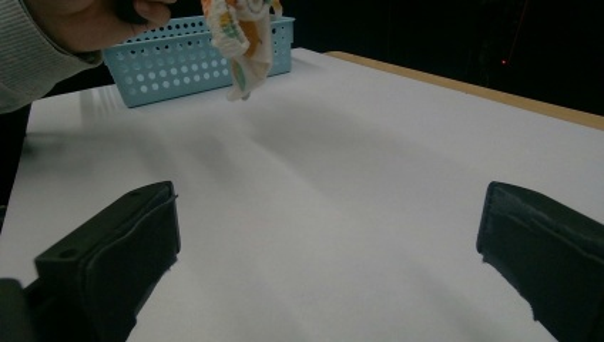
<question>distance from camera to pixel 59,197 (centimeters)?</question>
<answer>Approx. 25.5cm.</answer>
<question>distance from camera to pixel 403,127 (centimeters)?</question>
<answer>Approx. 34.0cm.</answer>
<question>distance from camera to pixel 188,307 (centimeters)?</question>
<answer>Approx. 16.8cm.</answer>
<question>distance from camera to pixel 439,268 (centimeters)?</question>
<answer>Approx. 18.3cm.</answer>
<question>distance from camera to pixel 601,161 (centimeters)?</question>
<answer>Approx. 26.9cm.</answer>
<question>distance from camera to pixel 165,147 (centimeters)?</question>
<answer>Approx. 32.1cm.</answer>
